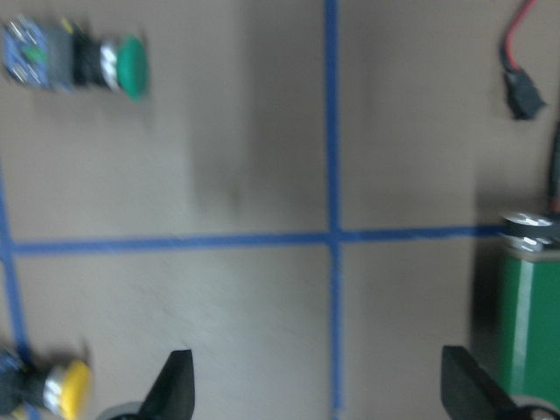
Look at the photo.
The loose green button at pixel x=83, y=66 lies ahead of the gripper tips, along the gripper axis, by 0.10 m.
Aligning the claw with the loose yellow button at pixel x=52, y=388 in the gripper's own frame takes 0.17 m left and 0.08 m down.
From the hand's current position, the loose green button at pixel x=83, y=66 is to the left.
Along the gripper's pointing direction, the loose yellow button at pixel x=52, y=388 lies ahead of the fingertips by 0.11 m.
In the end effector frame, the vertical misalignment between the approach axis and the loose green button at pixel x=83, y=66 is 0.14 m up.
